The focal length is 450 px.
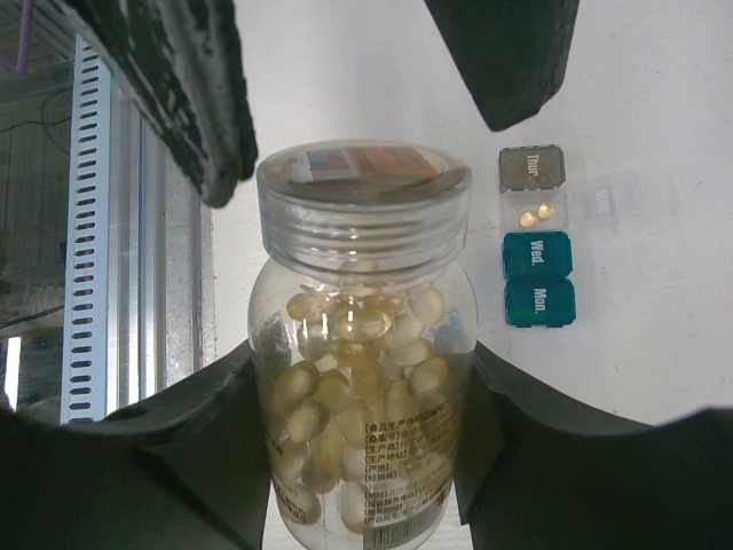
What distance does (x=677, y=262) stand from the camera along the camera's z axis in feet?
0.911

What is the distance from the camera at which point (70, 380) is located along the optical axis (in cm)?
33.5

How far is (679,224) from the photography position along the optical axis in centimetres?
28.1

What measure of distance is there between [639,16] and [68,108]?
45.9 centimetres

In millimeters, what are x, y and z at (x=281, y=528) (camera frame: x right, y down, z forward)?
(-57, 164, 290)

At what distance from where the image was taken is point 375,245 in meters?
0.070

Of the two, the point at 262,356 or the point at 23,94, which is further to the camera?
the point at 23,94

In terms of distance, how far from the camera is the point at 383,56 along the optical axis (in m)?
0.336

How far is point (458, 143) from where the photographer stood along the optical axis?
0.314m

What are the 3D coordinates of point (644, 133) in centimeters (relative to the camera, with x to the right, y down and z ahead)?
(18.4, -9.7, 29.5)

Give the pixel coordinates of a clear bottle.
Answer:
(364,229)

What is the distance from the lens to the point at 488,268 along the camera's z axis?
29.6 cm

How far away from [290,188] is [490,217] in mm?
250

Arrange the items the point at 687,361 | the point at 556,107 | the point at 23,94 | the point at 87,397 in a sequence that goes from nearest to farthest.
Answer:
the point at 687,361 < the point at 556,107 < the point at 87,397 < the point at 23,94

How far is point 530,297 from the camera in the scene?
0.876 feet

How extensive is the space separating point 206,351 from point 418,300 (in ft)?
0.912

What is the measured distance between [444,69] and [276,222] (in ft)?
0.985

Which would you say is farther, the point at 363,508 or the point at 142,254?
the point at 142,254
